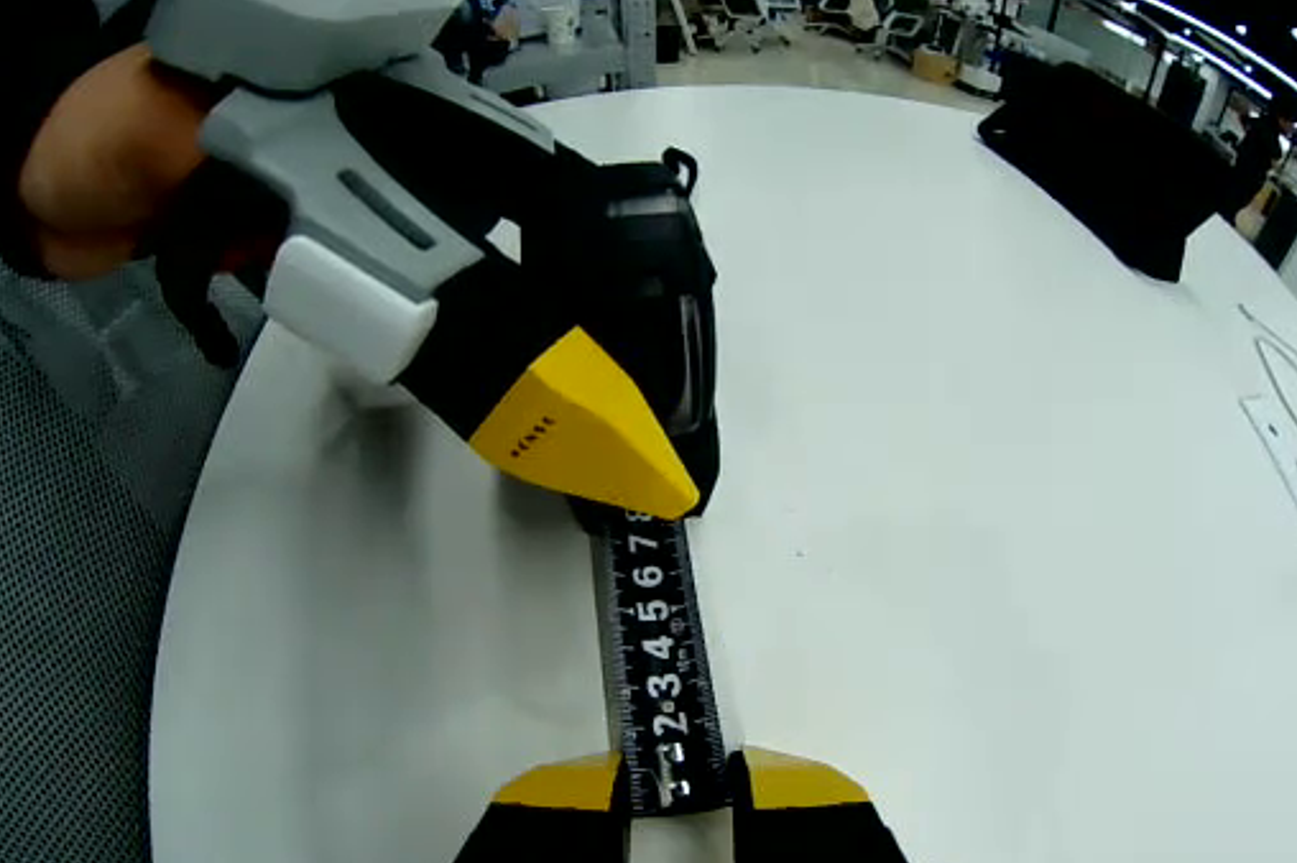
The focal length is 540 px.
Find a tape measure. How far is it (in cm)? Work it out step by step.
Pixel: (657, 670)
Opposite edges: (605, 673), (705, 655)
Apparent size = √((705 - 605)² + (673 - 655)²) = 102 px
Physical size ≈ 2.5 cm
Distance from the camera = focal length × physical size / apparent size = 540 × 2.5 / 102 = 13.2 cm
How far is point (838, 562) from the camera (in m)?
0.152
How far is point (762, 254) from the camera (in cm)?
23.6
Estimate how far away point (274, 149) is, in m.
0.075
